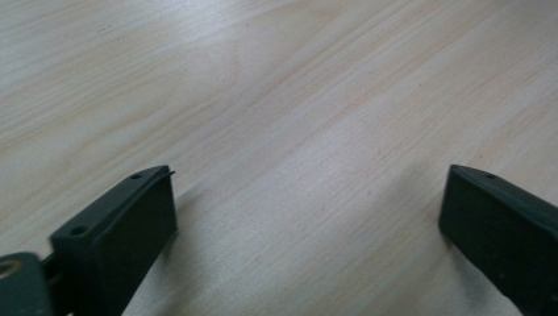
Report the depth value at the surface at (427,36). Tell me briefly.
Answer:
14.0 cm from the camera.
Ranking the surface at (212,36) and the surface at (434,262) by distance from the camera, which comes out farther? Answer in a sentence.
Answer:
The surface at (212,36) sits farther back.
Estimate the distance between the camera and the surface at (162,73). Tell me briefly.
Answer:
Depth: 12.9 cm.
What depth would a depth sensor at the camera report for the surface at (328,235)? Tell me briefly.
Answer:
About 9.8 cm from the camera.
Compute the depth of the surface at (282,241) in camera coordinates. Tell me briefly.
Answer:
9.7 cm.
what is distance of the surface at (258,232) to the camera
Answer in a sentence.
Answer:
It's roughly 9.8 cm from the lens.
